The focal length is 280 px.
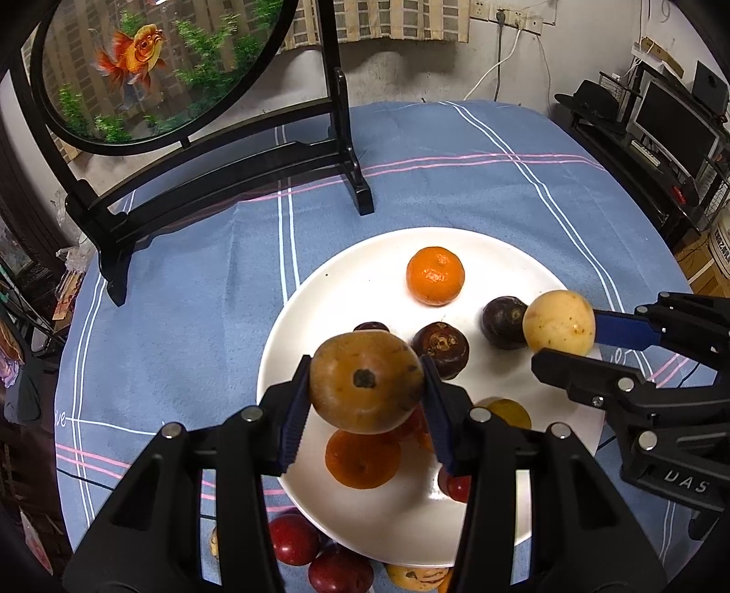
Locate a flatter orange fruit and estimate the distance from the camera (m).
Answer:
(363, 459), 0.135 m

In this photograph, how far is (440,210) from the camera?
0.282 meters

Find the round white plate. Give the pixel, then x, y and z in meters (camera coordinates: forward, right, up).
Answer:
(511, 256), at (0.215, 0.126, 0.028)

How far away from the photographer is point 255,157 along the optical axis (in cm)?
27.3

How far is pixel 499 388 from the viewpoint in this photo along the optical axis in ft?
0.595

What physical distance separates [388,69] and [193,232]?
0.825 meters

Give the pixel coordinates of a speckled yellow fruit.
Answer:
[418,577]

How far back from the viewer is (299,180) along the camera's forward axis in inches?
13.19

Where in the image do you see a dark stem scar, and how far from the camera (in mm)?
(366, 381), 97 mm

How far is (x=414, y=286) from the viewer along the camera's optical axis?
0.672 feet

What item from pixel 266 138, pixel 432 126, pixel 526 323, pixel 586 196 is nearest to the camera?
pixel 526 323

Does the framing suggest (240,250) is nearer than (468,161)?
Yes

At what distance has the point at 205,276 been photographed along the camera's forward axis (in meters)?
0.256

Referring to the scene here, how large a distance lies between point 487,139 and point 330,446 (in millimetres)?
414

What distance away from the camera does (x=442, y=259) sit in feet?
0.654

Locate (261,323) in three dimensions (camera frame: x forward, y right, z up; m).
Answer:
(0.226, -0.087, -0.029)

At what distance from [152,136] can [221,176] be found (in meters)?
0.101

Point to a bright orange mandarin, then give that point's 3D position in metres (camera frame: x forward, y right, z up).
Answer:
[436,275], at (0.197, 0.052, 0.010)

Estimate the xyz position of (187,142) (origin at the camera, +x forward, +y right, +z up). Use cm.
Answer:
(22.3, -18.7, 15.5)

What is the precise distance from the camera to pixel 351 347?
4.08 inches

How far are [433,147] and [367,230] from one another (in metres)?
0.166

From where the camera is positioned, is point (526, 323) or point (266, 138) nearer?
point (526, 323)
